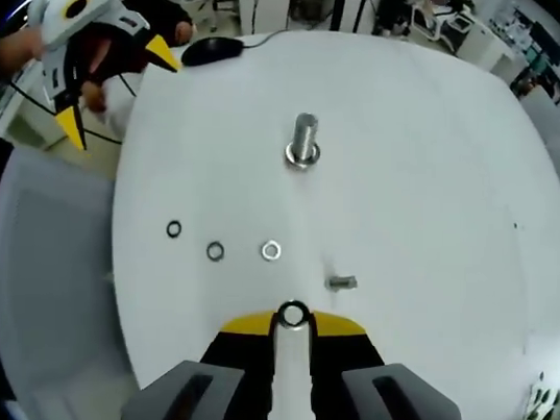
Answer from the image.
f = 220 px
If I'm looking through this camera, how far away is point (192, 85) in centimeters? Format: JSON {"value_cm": 28.6}
I'd like to know which is nearer the camera: point (286, 256) or point (456, 99). Format: JSON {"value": "point (286, 256)"}
How far away from the viewer does point (321, 210) sit in centimeters? Format: JSON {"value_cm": 21.7}
Looking at this photo, what's the depth of point (278, 196) in centimeters? Format: JSON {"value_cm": 22.2}
How far would I have to move to get from point (192, 85) to point (278, 196) in a straight line in centimeters? Format: JSON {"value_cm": 23.4}
Estimate how far point (198, 376) lies from point (286, 256) in the physical scene. Report lengths in centimeters. Format: JSON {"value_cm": 15.6}
What's the distance from my viewpoint to point (198, 376) in centimeters? Format: JSON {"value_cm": 4.9}
Let me know the depth of point (287, 110). Report lengths in centimeters. Format: JSON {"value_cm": 26.2}
